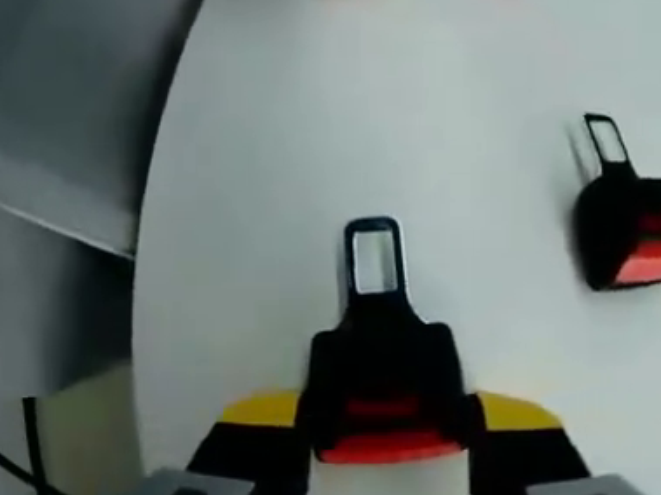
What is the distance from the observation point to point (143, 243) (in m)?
0.167

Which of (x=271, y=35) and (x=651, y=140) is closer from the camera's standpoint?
(x=651, y=140)

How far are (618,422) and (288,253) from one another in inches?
6.33

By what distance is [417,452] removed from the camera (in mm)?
102

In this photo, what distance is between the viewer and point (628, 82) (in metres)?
0.163

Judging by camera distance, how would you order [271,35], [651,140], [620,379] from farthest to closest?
[271,35] > [651,140] > [620,379]

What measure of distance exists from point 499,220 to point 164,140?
178 mm

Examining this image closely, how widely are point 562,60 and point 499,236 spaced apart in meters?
0.135

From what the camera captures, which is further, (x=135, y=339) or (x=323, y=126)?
(x=323, y=126)

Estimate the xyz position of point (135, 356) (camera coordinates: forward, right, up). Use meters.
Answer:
(0.148, -0.091, -0.050)

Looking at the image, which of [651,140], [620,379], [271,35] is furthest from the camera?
[271,35]

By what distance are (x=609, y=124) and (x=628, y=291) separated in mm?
97

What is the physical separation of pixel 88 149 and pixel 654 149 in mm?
317

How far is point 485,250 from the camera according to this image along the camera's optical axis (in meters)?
0.142

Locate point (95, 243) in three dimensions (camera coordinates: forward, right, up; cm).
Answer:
(15.9, -11.9, 0.1)

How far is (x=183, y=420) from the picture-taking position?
0.445 feet

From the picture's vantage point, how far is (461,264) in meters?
0.142

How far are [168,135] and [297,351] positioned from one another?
139 mm

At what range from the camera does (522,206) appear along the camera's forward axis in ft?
0.479

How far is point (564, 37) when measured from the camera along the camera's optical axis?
0.592 feet

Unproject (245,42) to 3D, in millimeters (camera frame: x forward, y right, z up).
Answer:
(208, -59, 131)

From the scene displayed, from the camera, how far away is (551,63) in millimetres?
173
